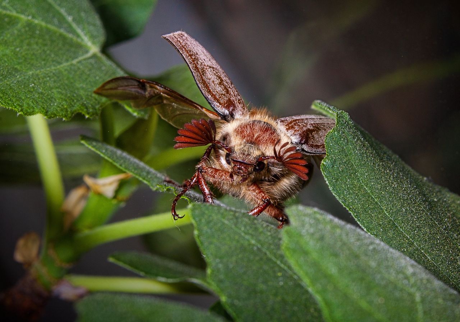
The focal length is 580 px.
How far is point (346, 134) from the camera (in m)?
0.083
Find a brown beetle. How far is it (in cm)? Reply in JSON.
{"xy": [231, 134], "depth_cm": 9.1}
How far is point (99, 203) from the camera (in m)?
0.116
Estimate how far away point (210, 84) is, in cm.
9.2
